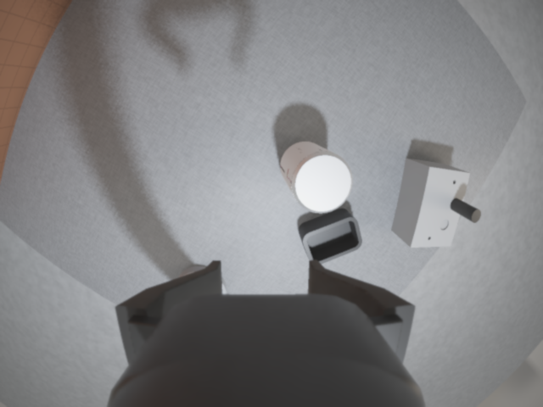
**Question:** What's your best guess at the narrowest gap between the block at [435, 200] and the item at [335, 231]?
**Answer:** 76mm

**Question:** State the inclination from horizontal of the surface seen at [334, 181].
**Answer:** 0°

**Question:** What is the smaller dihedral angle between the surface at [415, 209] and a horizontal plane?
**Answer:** 89°

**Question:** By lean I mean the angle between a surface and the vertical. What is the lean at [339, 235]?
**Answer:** 89°

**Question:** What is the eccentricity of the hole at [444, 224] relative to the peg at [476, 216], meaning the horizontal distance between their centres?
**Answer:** 38mm

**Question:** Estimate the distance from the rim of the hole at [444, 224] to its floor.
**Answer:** 3mm

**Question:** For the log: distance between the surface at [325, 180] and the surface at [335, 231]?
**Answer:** 164mm

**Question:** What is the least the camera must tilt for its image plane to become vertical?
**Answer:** 70°

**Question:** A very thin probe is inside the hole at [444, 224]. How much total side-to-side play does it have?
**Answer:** 20mm

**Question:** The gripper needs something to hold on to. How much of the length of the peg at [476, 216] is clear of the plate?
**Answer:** 54mm

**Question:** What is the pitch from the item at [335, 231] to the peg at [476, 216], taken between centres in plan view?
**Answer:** 213mm

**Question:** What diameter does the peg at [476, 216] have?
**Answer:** 22mm

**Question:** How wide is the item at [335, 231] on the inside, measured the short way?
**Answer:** 49mm

